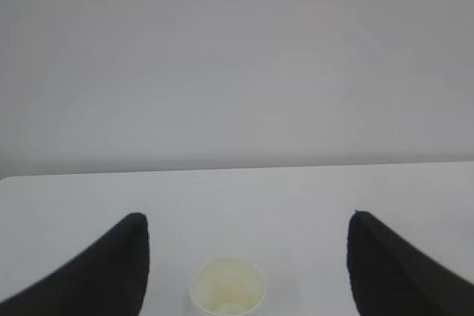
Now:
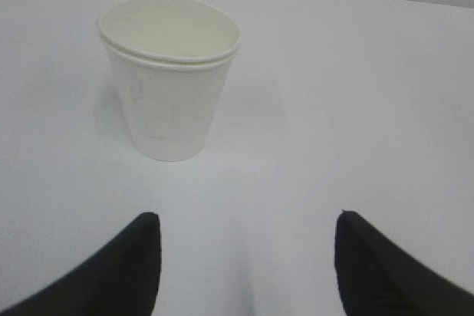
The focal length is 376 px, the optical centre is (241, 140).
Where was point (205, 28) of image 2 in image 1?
[245, 272]
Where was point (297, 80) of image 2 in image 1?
[310, 265]
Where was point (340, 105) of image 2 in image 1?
[341, 286]
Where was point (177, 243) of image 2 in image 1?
out of view
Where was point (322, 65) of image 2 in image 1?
[328, 247]
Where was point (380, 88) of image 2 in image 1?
hidden
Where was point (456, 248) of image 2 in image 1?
out of view
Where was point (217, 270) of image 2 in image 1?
out of view
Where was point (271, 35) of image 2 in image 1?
[290, 221]
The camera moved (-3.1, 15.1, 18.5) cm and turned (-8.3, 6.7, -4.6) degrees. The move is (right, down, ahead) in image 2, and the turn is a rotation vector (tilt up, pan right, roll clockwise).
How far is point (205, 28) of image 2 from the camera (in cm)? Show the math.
Match in image 1: (245, 272)
Lens distortion: small
Without the rotation = (245, 272) rotated by (8.3, -6.7, 4.6) degrees = (193, 212)
Shift in y = 212 - 28 = 184 px
Pixels from centre = 212 - 140 = 72 px
Depth = (focal length * move down - pixels from centre * move ahead) / shift = (376 * 15.1 - 72 * 18.5) / 184 = (5677.6 - 1332) / 184 = 4345.6 / 184 = 23.6 cm
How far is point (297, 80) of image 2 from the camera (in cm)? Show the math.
Match in image 1: (310, 265)
Lens distortion: small
Without the rotation = (310, 265) rotated by (8.3, -6.7, 4.6) degrees = (256, 209)
Shift in y = 209 - 80 = 129 px
Pixels from centre = 209 - 140 = 69 px
Depth = (focal length * move down - pixels from centre * move ahead) / shift = (376 * 15.1 - 69 * 18.5) / 129 = (5677.6 - 1276.5) / 129 = 4401.1 / 129 = 34.1 cm
